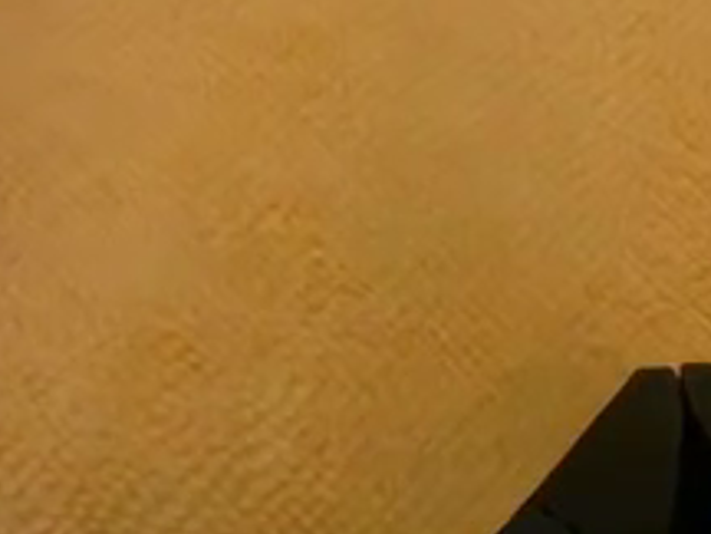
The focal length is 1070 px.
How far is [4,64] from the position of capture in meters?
0.130

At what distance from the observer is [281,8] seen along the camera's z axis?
0.132 m

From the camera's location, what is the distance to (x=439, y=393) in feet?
0.384

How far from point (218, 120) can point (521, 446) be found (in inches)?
2.00

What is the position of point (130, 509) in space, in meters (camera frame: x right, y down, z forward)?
(-0.022, 0.024, 0.113)

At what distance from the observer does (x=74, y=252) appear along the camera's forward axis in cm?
12.3

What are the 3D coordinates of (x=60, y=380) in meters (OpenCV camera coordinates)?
(-0.029, 0.012, 0.118)

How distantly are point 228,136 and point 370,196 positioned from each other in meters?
0.017

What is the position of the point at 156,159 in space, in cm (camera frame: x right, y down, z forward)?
(-2.1, -1.2, 12.6)

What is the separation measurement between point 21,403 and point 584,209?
6.4 cm

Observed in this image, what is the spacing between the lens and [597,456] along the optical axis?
8.0 cm

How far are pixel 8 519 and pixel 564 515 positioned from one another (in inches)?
2.52

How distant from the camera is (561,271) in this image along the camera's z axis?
121mm

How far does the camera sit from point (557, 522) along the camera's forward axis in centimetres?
7.0

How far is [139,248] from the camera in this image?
12.3 centimetres

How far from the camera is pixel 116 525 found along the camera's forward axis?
113 millimetres
